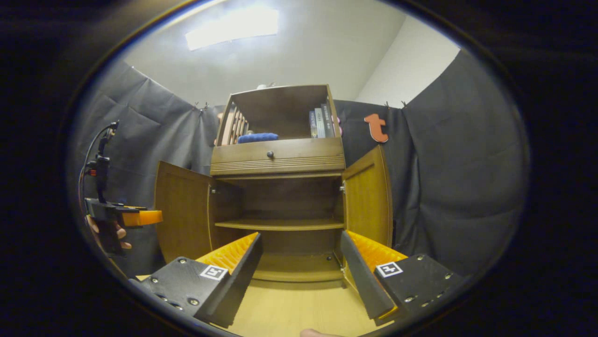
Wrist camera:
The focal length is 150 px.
Operator: What is the distance between the camera and the spot at x=277, y=191 (centimetres)? Just the number.
Robot: 88.2
Operator: What is the distance between the camera and the blue cloth at x=258, y=137 (centimetres)? Just the number.
Robot: 62.3
Operator: What is the distance between the camera and the drawer at x=278, y=157 (centimetres)? Just the number.
Robot: 57.0
